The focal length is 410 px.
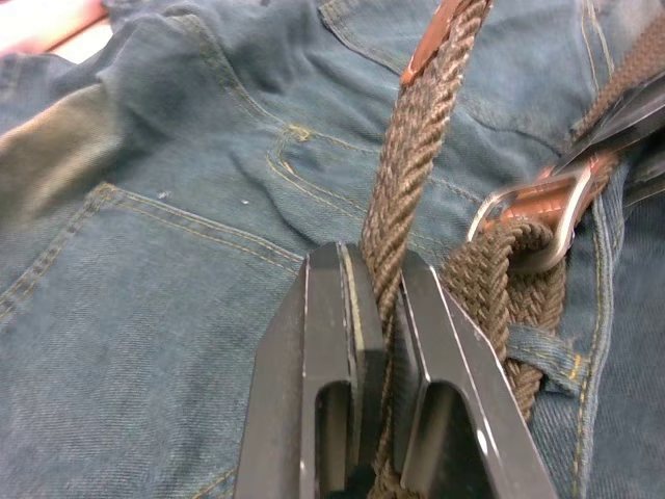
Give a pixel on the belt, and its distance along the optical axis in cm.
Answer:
(416, 167), 7.3 cm

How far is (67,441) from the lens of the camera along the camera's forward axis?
15.9 centimetres

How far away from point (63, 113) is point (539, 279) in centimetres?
24.4

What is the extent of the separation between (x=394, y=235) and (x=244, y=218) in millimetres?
150

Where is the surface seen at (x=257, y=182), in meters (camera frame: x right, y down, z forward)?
(-0.041, -0.035, 0.225)

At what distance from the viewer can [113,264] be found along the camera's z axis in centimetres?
21.0

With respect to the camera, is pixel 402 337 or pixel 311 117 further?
pixel 311 117

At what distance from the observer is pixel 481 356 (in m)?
0.062

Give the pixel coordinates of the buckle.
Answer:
(535,213)

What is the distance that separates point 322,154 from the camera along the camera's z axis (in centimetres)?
22.5

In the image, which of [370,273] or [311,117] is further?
[311,117]

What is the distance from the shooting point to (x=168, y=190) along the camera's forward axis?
0.757 ft

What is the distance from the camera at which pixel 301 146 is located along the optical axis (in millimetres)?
234

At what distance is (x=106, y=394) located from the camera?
16.8 cm

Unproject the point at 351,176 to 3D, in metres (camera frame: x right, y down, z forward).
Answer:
(0.010, -0.036, 0.210)

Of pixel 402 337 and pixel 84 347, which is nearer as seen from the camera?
pixel 402 337

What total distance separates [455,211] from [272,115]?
136mm

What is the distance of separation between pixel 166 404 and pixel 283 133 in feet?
0.523

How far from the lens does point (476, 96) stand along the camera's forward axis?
230mm
